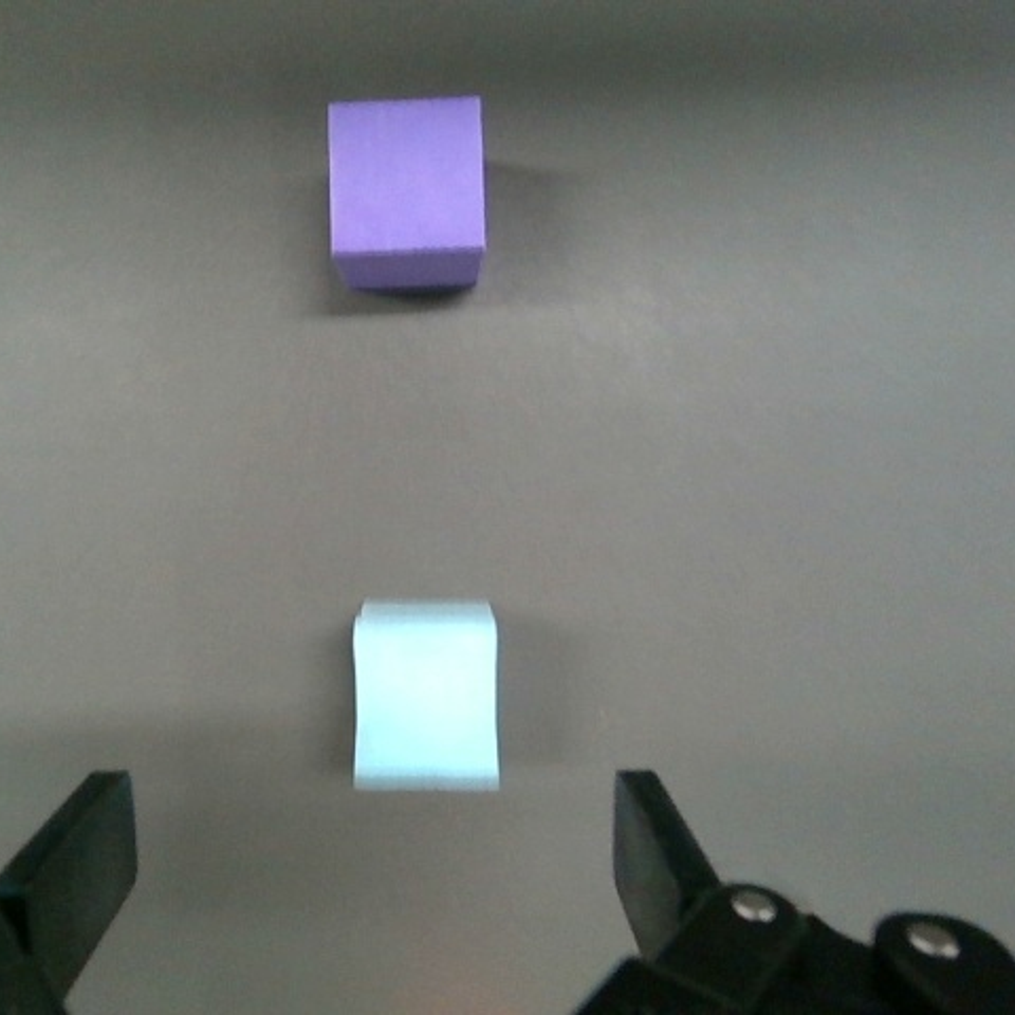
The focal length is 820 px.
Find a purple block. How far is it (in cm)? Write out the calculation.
Location: (409, 180)
Edge pixels: (405, 101), (409, 289)
Span in the image = sqrt((409 - 405)**2 + (289 - 101)**2) = 188 px
Real span ~ 7.8 cm
Depth = focal length * real span / span in the image = 820 * 7.8 / 188 = 34.0 cm
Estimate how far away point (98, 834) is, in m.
0.137
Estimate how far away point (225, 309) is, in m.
0.386
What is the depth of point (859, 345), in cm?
37.9
